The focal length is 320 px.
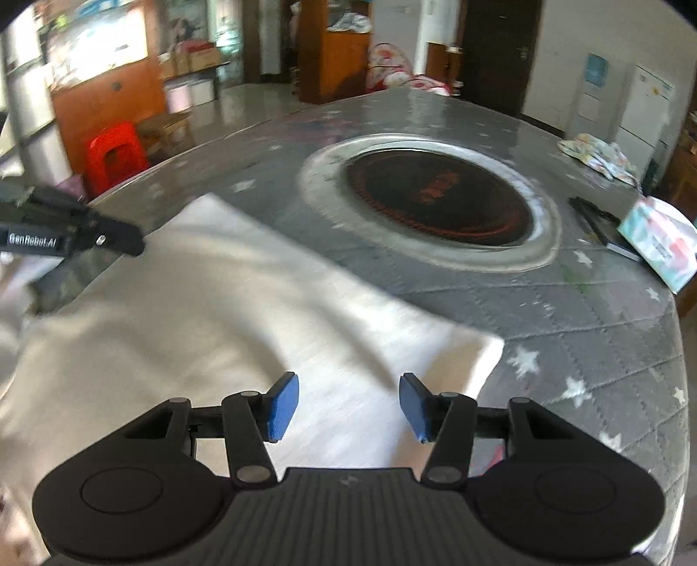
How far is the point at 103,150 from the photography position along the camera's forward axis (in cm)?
117.6

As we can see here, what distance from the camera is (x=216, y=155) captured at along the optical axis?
15.49 inches

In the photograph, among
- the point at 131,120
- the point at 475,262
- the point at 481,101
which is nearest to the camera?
the point at 475,262

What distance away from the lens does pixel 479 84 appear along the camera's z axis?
325.5 cm

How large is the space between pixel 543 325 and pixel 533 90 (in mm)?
4319

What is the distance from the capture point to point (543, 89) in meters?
2.790

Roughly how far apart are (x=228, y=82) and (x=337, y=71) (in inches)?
72.90

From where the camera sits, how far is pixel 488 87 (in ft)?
10.565

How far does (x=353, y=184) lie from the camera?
1.115ft

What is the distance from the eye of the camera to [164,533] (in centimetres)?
3.5

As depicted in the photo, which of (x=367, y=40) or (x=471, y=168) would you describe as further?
(x=367, y=40)

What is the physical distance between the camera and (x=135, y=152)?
1.350 m

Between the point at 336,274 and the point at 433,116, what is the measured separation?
20.76 inches

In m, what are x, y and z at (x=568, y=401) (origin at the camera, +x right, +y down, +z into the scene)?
(0.146, 0.067, 0.171)

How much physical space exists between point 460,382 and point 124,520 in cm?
16.1

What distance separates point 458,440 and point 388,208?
0.898ft

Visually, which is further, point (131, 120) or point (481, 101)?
point (481, 101)

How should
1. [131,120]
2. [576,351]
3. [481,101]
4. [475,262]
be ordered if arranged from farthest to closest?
[481,101]
[131,120]
[475,262]
[576,351]

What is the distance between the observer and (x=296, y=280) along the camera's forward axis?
22.8 cm

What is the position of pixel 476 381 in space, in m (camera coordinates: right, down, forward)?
(0.070, 0.044, 0.164)

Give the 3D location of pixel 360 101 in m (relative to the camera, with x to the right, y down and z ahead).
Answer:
(0.024, -0.444, 0.620)

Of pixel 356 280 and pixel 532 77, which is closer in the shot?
pixel 356 280

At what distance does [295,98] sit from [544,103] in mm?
3043
